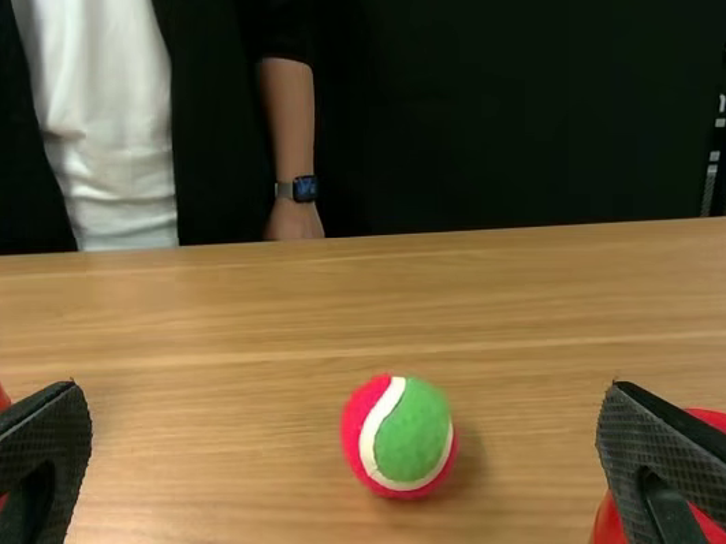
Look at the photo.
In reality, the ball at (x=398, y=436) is 2.4 inches wide.
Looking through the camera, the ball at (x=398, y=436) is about 10.8 inches away.
